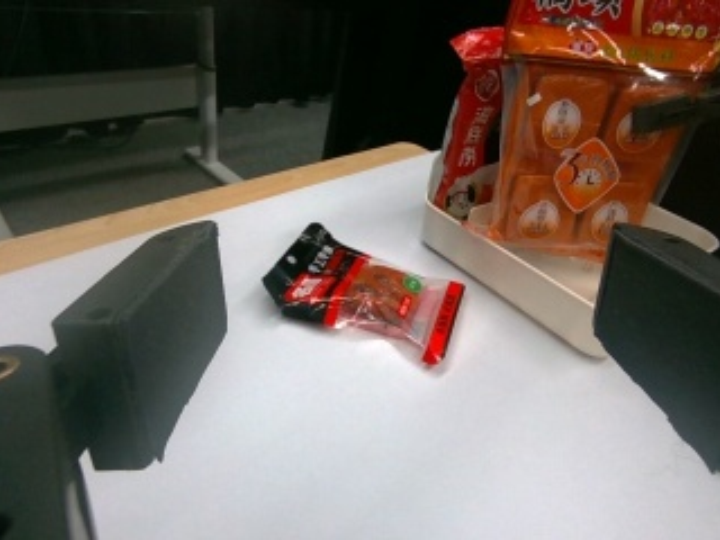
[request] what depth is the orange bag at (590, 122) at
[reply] about 375 mm
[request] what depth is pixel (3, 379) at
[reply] about 64 mm
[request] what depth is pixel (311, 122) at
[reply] about 2543 mm
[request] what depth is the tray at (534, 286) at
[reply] about 400 mm
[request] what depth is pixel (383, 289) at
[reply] about 394 mm
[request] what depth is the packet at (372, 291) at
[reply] about 386 mm
